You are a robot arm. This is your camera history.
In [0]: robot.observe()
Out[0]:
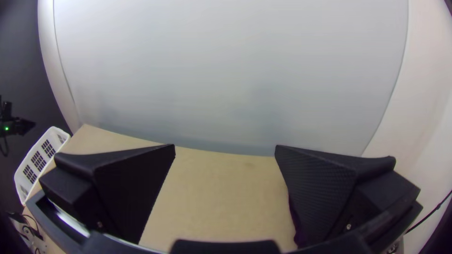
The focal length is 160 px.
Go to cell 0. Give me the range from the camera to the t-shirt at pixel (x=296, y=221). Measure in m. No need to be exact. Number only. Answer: 0.30
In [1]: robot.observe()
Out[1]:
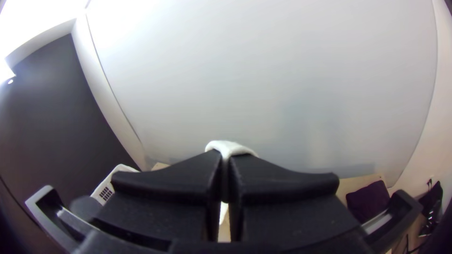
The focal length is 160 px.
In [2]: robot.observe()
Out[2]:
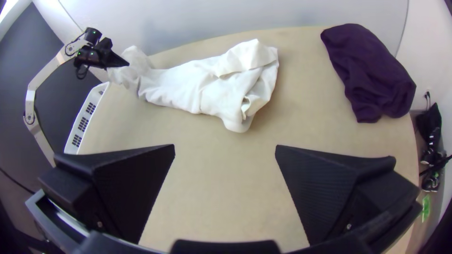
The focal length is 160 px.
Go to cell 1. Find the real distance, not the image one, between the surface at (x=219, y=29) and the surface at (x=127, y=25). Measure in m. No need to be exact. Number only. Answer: 0.51
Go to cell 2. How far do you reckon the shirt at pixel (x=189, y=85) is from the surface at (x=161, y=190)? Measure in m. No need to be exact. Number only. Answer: 0.26
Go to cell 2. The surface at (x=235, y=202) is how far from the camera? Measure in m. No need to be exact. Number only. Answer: 0.24
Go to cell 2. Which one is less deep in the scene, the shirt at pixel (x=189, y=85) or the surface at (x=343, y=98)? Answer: surface at (x=343, y=98)
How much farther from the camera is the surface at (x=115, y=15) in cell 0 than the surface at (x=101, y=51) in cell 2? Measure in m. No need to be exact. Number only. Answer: 0.08
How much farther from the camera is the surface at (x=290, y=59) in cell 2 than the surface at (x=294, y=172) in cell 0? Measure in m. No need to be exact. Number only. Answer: 0.29
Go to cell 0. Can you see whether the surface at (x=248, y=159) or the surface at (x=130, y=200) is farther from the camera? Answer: surface at (x=248, y=159)
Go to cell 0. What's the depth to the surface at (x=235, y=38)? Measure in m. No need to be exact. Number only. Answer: 0.44
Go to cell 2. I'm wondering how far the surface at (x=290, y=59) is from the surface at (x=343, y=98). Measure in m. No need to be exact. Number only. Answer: 0.17
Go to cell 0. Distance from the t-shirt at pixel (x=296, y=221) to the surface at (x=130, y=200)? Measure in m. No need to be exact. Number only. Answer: 0.41
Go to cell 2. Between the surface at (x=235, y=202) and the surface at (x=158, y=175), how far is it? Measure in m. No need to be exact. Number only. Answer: 0.21
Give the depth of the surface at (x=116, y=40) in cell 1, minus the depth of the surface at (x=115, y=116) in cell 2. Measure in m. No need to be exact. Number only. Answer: 0.16
